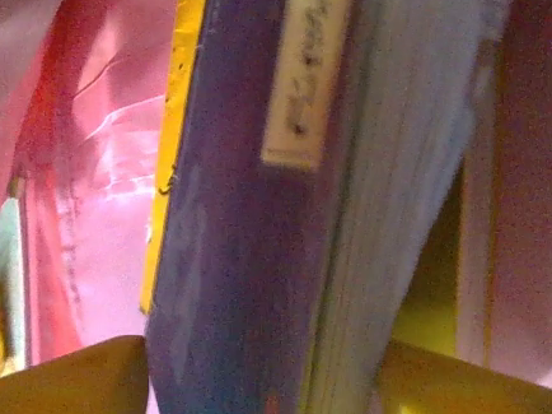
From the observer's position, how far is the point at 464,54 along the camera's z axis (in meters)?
0.078

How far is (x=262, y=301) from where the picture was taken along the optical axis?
0.293ft

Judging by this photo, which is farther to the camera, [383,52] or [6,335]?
[6,335]

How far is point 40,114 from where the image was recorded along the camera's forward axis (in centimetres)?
26.1

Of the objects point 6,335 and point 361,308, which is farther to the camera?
point 6,335

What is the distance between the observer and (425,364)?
80 mm

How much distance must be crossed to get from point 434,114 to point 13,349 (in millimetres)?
460

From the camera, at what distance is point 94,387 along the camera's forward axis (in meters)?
0.072

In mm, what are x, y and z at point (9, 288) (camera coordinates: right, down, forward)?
(-246, 75, 447)

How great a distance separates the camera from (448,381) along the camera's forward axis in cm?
7.6

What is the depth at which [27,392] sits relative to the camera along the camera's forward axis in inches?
2.78

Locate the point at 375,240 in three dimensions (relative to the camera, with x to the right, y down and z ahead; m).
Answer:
(0.016, 0.005, 0.081)

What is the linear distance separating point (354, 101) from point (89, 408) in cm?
5.9

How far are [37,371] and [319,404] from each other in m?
0.045

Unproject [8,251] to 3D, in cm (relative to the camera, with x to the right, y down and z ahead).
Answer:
(-25.3, 4.2, 45.5)

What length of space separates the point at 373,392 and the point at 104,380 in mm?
43

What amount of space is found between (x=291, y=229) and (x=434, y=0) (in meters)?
0.042

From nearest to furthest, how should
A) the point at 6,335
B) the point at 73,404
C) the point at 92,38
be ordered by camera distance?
the point at 73,404, the point at 92,38, the point at 6,335

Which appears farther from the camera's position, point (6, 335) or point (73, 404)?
point (6, 335)

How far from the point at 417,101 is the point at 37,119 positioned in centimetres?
24.2

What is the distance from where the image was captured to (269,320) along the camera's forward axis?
0.289 feet

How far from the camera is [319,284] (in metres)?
0.081

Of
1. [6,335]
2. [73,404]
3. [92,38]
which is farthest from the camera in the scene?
[6,335]
